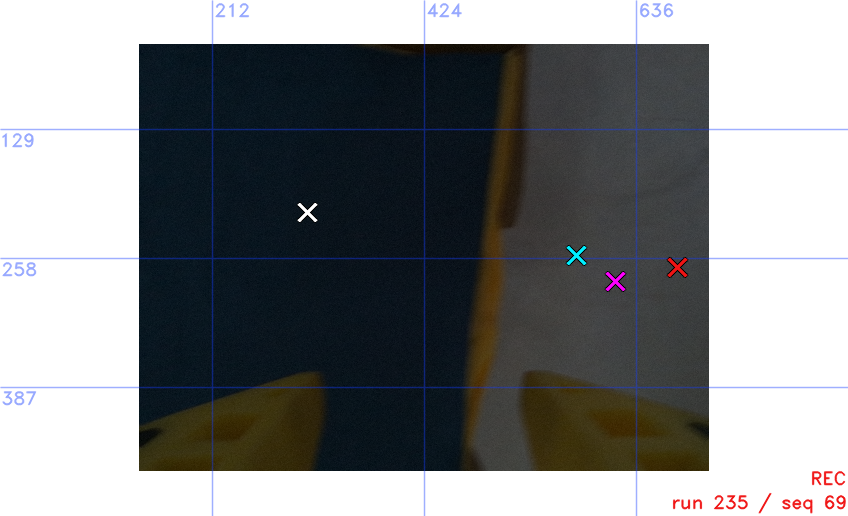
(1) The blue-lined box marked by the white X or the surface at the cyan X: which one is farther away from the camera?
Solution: the surface at the cyan X
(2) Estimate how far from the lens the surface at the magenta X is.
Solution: 17.4 centimetres
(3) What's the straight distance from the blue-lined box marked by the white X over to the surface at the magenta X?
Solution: 15.0 centimetres
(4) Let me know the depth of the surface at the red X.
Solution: 17.8 centimetres
